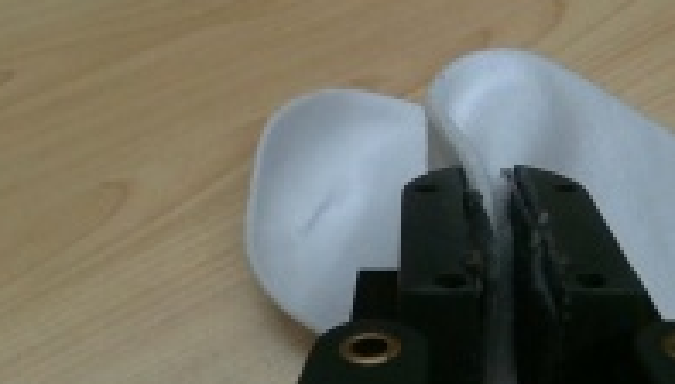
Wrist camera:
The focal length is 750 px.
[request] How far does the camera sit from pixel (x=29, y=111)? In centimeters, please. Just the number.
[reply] 25.0
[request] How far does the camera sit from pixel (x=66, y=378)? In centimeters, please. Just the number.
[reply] 19.8
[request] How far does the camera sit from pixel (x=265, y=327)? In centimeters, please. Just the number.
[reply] 20.4
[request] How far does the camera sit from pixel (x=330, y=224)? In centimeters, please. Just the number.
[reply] 21.6
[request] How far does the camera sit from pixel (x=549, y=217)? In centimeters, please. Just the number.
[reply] 9.2
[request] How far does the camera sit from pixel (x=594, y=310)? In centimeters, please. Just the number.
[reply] 7.6
